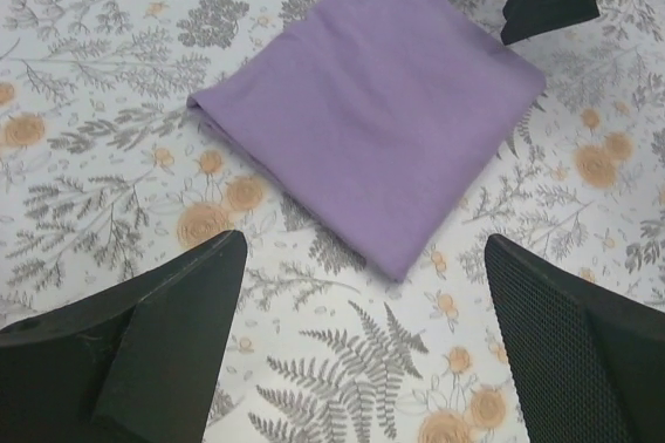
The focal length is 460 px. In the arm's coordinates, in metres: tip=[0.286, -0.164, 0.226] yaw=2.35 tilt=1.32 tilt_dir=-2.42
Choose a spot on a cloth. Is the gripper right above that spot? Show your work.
Cloth: at (378, 106)
Going straight down, the gripper lands at: (302, 329)
Offset right in the picture ≈ 0.050 m
Offset up in the picture ≈ 0.177 m
Picture right, in the arm's axes = (cos(yaw), sin(yaw)) = (cos(2.35), sin(2.35)) = (-0.703, 0.711)
Picture up, in the arm's axes = (-sin(yaw), cos(yaw)) = (-0.711, -0.703)
Move = offset right × picture right + offset up × picture up = 0.050 × (-0.703, 0.711) + 0.177 × (-0.711, -0.703) = (-0.161, -0.089) m
Goal = tip + move = (0.286, -0.164) + (-0.161, -0.089) = (0.125, -0.253) m
Distance to move = √((-0.161)² + (-0.089)²) = 0.184 m
Lined up (within 0.02 m)? 0.184 ≥ 0.02, so no
